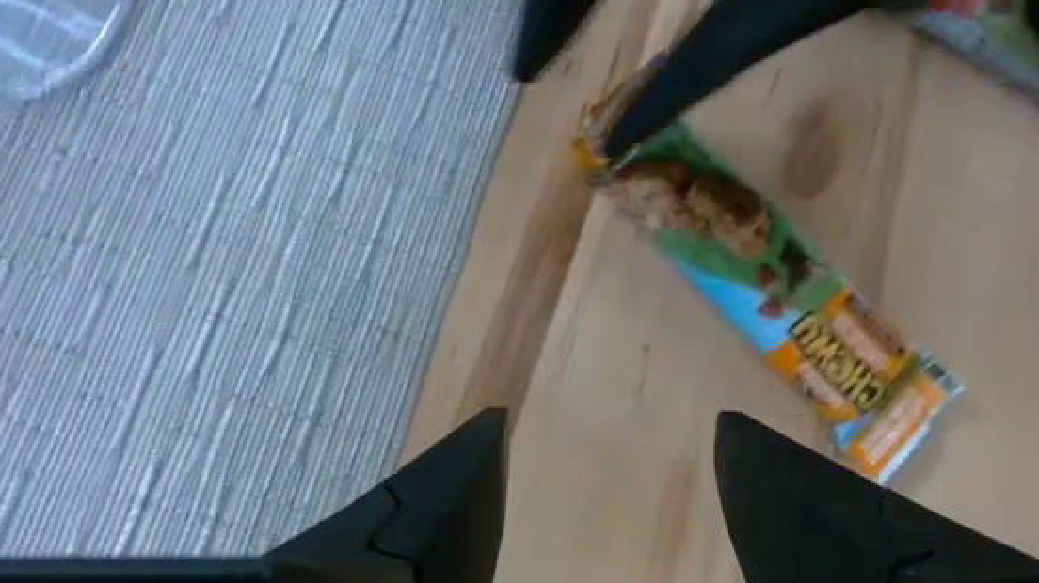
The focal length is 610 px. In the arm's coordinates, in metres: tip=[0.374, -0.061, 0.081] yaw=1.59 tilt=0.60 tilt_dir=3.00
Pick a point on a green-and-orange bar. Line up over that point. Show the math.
Green-and-orange bar: at (768, 301)
Where the gripper would land: (575, 461)
Error right in the image: about 0.056 m
Error up in the image: about 0.046 m
Image right, in the arm's axes = (cos(yaw), sin(yaw)) = (cos(1.59), sin(1.59)) = (-0.019, 1.000)
Image up, in the arm's axes = (-sin(yaw), cos(yaw)) = (-1.000, -0.019)
Move = error right * image right + error up * image up = 0.056 * (-0.019, 1.000) + 0.046 * (-1.000, -0.019) = (-0.047, 0.055) m
Target = tip + move = (0.374, -0.061) + (-0.047, 0.055) = (0.327, -0.006) m
Distance to move = sqrt((-0.047)^2 + 0.055^2) = 0.072 m
Already lined up (within 0.02 m)? 0.072 >= 0.02, so no
